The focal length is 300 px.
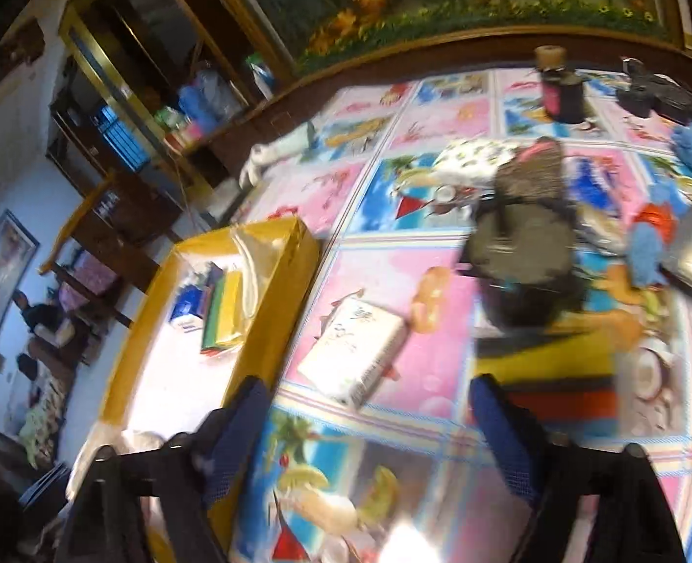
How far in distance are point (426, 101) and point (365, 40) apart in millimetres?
916

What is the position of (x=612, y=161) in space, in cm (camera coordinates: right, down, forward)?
(25.1, -12.2, 18.6)

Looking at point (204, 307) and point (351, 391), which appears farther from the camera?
point (204, 307)

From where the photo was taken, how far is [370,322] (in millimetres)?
187

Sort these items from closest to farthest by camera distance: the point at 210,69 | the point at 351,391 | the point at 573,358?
1. the point at 573,358
2. the point at 351,391
3. the point at 210,69

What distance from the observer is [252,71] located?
124.4 centimetres

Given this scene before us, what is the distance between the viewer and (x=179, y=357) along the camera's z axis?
0.286 m

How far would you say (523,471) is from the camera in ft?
0.190

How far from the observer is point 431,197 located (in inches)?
10.28

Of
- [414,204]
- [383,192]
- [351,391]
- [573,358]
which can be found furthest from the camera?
[383,192]

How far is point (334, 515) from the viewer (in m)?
0.138

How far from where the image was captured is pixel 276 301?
222mm

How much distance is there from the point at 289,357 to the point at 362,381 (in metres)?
0.076

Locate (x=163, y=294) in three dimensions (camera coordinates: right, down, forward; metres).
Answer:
(-0.242, 0.013, 0.347)

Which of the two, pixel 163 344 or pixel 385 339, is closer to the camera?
pixel 385 339

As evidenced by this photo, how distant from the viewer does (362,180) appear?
1.078 ft

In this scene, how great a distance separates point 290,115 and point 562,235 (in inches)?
59.75

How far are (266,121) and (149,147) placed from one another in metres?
1.181

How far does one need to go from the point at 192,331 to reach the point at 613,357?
0.364 metres

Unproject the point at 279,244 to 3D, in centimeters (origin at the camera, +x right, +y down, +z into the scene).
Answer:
(-6.2, -3.4, 27.5)

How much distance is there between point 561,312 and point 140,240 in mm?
4236

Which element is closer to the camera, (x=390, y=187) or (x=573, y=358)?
(x=573, y=358)

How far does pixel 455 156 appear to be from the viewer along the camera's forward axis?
0.241 meters
